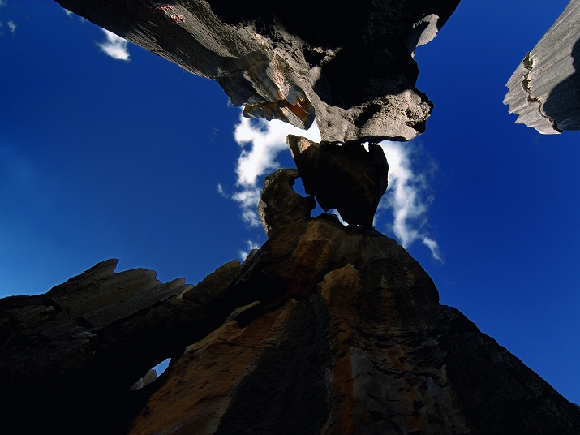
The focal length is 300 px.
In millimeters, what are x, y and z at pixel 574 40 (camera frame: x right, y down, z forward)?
(8267, -5141, 8473)

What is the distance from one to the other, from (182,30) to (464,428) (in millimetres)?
9064

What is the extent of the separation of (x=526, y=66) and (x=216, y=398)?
1518 cm

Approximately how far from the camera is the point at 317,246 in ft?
27.0

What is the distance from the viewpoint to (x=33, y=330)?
6323 millimetres

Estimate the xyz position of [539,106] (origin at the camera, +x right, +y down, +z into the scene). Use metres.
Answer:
(9.61, -4.25, 11.25)

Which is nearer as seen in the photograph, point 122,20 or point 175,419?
point 175,419

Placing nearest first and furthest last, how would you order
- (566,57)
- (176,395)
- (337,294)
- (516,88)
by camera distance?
1. (176,395)
2. (337,294)
3. (566,57)
4. (516,88)

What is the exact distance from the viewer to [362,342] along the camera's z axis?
4.60 meters

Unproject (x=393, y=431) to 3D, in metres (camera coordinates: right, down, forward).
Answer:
(1.09, 2.23, 3.10)

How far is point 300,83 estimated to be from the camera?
863 cm

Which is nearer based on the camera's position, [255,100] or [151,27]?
[151,27]

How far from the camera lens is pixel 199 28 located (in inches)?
284

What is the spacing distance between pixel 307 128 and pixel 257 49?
4.41 m

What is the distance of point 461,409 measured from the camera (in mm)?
3509

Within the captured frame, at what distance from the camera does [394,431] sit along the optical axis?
3.10m

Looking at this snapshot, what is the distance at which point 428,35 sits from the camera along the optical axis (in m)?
8.51

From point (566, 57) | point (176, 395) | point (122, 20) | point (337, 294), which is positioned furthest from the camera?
point (566, 57)

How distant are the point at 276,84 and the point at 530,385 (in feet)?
30.8

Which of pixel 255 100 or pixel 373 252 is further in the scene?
pixel 255 100

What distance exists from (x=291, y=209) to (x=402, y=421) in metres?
9.04

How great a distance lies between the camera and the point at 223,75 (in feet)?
30.8

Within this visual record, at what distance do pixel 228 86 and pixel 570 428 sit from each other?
10.5 metres
